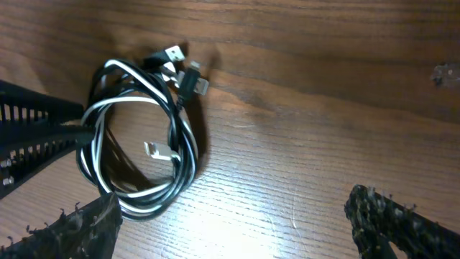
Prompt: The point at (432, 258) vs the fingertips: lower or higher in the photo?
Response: lower

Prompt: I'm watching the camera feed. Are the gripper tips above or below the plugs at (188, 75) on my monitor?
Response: below

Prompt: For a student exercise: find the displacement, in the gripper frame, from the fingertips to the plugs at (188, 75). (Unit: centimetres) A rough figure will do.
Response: 3 cm to the left; 3 cm up; 12 cm forward

